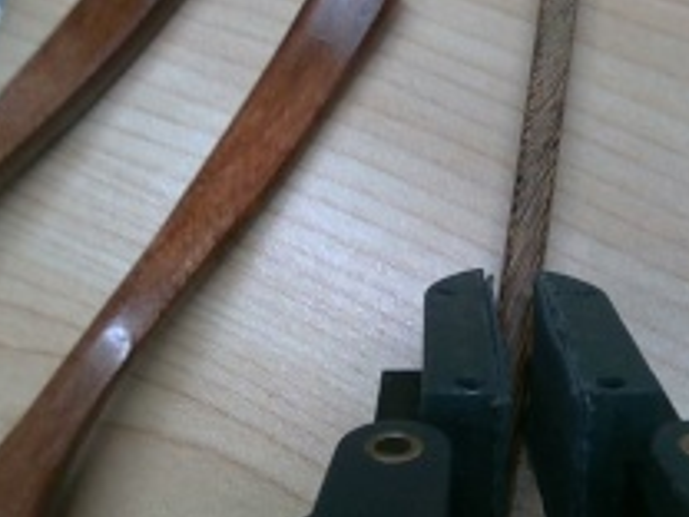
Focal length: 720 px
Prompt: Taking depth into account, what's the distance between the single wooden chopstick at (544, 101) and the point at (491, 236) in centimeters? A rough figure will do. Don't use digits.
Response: Three centimetres

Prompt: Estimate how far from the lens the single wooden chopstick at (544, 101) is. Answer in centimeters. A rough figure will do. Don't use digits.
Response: Thirteen centimetres

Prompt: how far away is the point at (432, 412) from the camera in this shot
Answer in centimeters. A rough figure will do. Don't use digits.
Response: Seven centimetres

